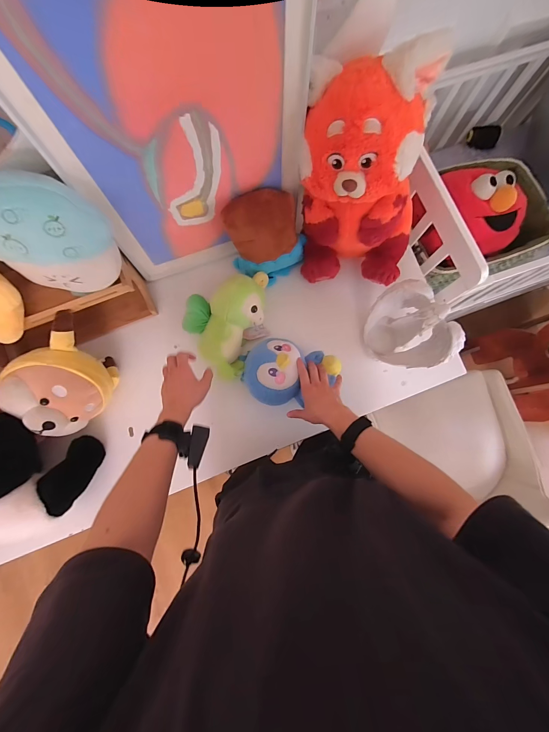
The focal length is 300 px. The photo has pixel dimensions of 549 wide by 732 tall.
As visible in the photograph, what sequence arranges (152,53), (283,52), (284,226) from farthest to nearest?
1. (284,226)
2. (283,52)
3. (152,53)

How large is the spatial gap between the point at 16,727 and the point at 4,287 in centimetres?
55.7

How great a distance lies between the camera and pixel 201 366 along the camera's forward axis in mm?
629

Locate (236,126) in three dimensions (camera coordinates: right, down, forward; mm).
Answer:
(-62, -387, 482)

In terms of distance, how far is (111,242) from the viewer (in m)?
0.519

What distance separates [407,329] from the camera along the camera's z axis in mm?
725

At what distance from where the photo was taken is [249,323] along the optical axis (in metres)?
0.677

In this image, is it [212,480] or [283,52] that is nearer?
[283,52]

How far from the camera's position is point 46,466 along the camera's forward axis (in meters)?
0.693

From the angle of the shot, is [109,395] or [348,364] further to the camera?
[348,364]

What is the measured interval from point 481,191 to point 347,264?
0.395 metres

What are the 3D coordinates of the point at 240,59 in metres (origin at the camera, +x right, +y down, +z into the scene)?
(-0.047, -0.416, 0.404)

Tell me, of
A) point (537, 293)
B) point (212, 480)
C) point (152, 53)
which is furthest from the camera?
point (537, 293)

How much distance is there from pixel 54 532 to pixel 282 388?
57.1cm

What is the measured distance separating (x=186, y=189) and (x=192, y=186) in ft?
0.040

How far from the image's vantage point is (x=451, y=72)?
92.9cm

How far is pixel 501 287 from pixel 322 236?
70.2 centimetres

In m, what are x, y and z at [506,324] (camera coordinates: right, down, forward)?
(1.288, -0.230, 1.654)

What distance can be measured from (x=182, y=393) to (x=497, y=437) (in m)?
1.112

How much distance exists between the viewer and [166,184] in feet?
1.735

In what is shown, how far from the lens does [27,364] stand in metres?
0.579

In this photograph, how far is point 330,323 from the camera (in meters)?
0.815
